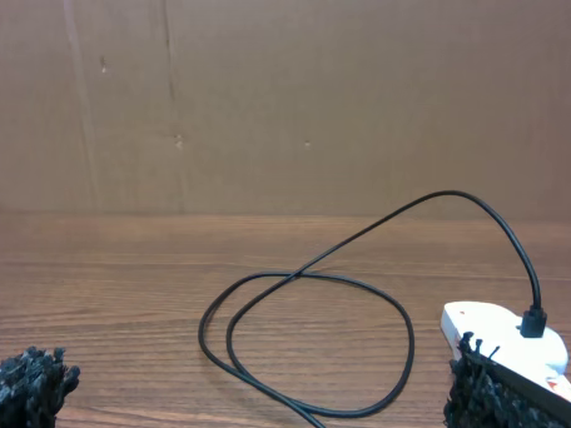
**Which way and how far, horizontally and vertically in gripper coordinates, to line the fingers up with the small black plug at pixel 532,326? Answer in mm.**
right: 193mm, down: 114mm

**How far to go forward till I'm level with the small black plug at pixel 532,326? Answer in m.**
roughly 0.160m

